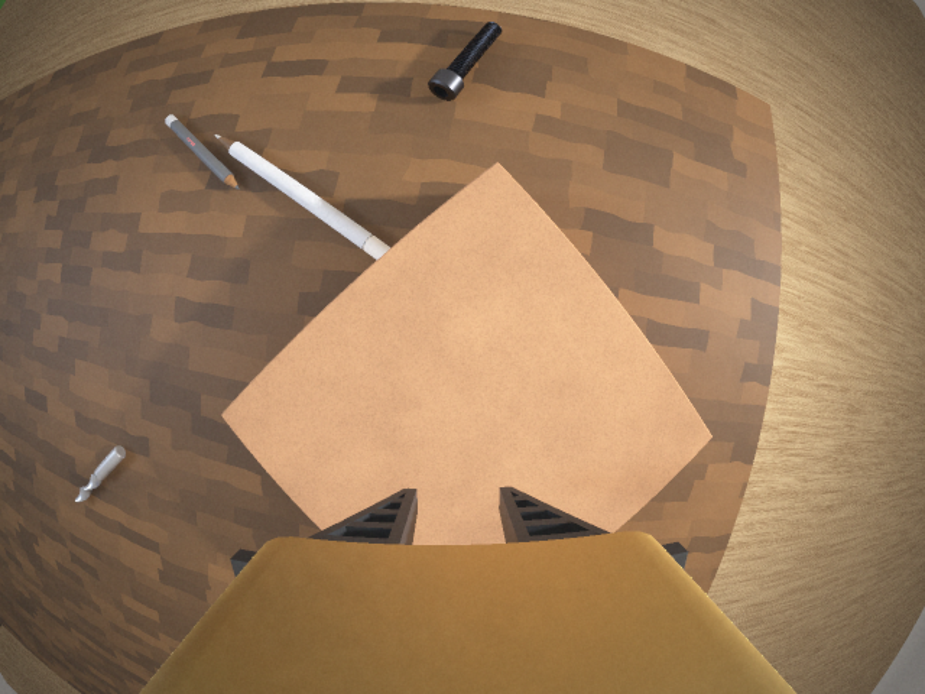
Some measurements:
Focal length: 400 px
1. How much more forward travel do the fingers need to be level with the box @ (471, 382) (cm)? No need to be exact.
That'd be 4 cm.
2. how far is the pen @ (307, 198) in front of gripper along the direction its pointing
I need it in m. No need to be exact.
About 0.07 m along the axis.
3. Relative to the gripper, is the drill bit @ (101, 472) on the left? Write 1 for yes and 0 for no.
1
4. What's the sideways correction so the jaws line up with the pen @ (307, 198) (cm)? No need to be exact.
8 cm left.
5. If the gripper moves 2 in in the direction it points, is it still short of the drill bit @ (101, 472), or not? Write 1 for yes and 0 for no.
1
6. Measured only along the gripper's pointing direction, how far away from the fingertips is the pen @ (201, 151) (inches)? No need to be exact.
Something like 3 in.
